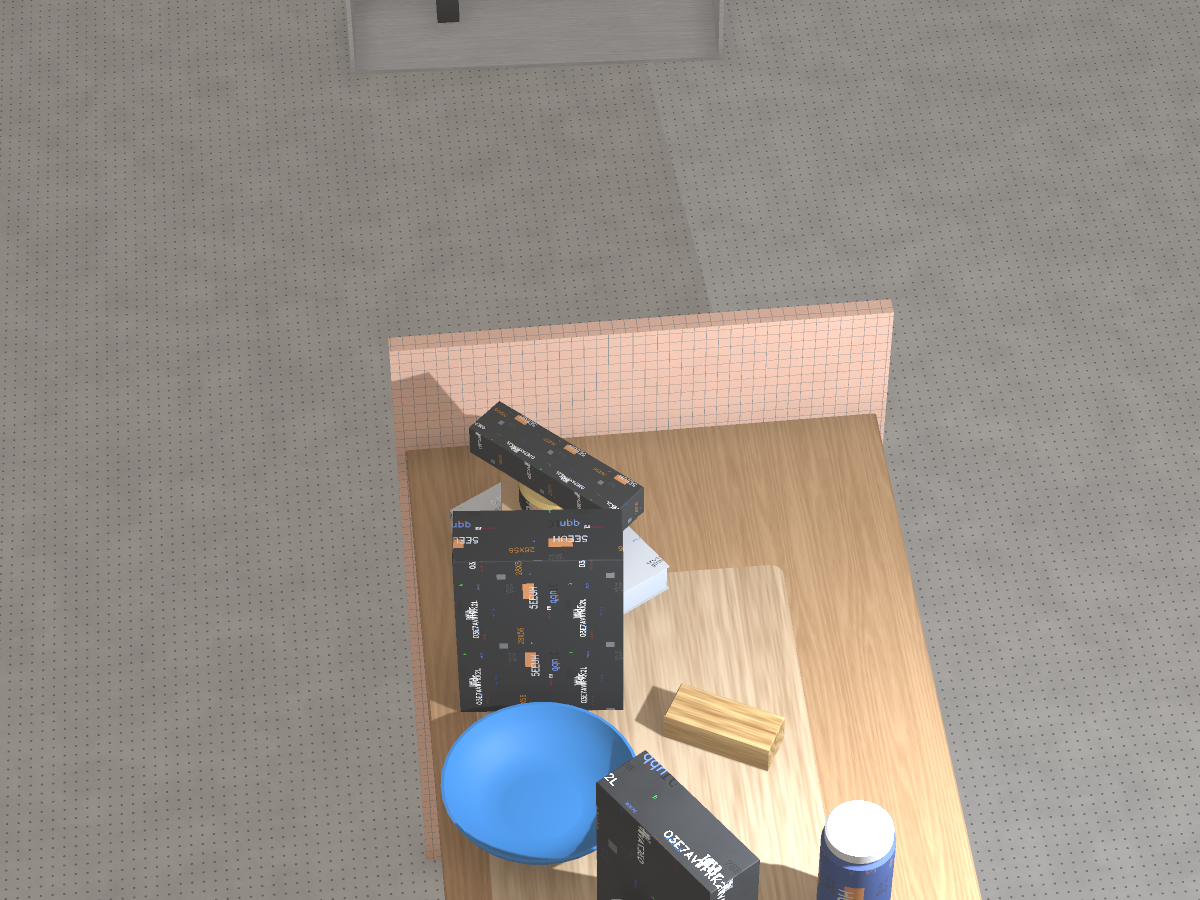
**Can you tell if the jar at (856, 853) is closer to the camera than the spot at pixel (1149, 652)?**
yes

**Let me check the distance from the bowl at (531, 781) to the spot at pixel (387, 472). Use m. No need to be exact.**
1.3 meters

**Give the 3D distance separating the jar at (856, 853) and the spot at pixel (547, 802). Use m. No need to be exact.**
0.4 meters

**How far away from the viewer does the bowl at (531, 781) sit in m? No need to be exact.**
3.3 meters

**What's the distance from my viewpoint to the box at (539, 607) in m? No need to be exact.**
3.2 meters

**Can you tell how far the spot at pixel (592, 841) is from the camera in m? No need to be exact.**
3.2 meters

**Between the spot at pixel (387, 472) and the block at (724, 727), which is at greater depth?**
the spot at pixel (387, 472)

